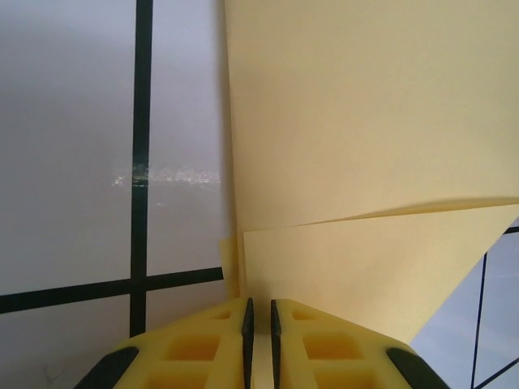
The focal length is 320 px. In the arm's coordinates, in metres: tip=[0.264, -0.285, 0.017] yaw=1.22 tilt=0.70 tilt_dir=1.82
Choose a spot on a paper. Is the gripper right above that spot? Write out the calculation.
Paper: at (381, 273)
Going straight down, the gripper lands at: (250, 305)
Error right in the image ≈ 0.063 m
Error up in the image ≈ -0.001 m
Image right, in the arm's axes = (cos(yaw), sin(yaw)) = (cos(1.22), sin(1.22)) = (0.344, 0.939)
Image up, in the arm's axes = (-sin(yaw), cos(yaw)) = (-0.939, 0.344)
Move = error right × image right + error up × image up = 0.063 × (0.344, 0.939) + (-0.001) × (-0.939, 0.344) = (0.023, 0.059) m
Goal = tip + move = (0.264, -0.285) + (0.023, 0.059) = (0.287, -0.226) m
Distance to move = √(0.023² + 0.059²) = 0.063 m
Lined up (within 0.02 m)? 0.063 ≥ 0.02, so no
